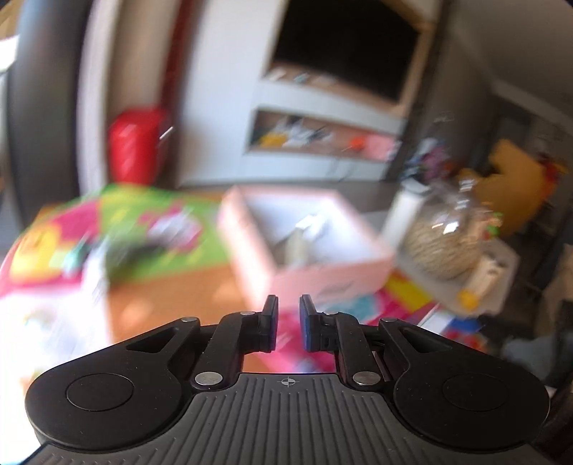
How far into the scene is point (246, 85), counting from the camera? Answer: around 1.49 m
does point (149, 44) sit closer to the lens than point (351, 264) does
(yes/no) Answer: no
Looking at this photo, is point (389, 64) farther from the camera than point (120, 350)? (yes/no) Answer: yes
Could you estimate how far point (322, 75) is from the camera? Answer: around 1.81 m
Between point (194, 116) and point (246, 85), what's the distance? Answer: around 0.38 m
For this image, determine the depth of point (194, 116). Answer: around 1.45 m
